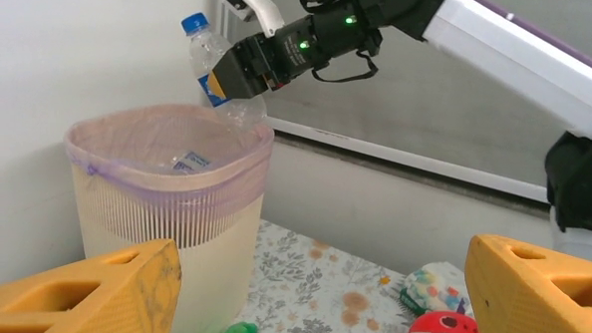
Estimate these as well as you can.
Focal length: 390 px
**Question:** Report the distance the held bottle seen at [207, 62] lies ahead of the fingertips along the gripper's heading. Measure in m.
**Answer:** 0.388 m

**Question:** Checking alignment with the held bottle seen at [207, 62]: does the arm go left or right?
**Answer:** left

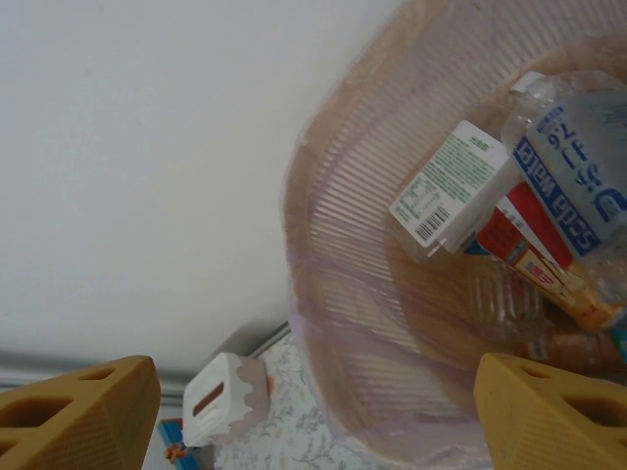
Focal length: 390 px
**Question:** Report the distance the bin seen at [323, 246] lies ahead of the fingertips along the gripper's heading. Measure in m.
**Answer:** 0.185 m

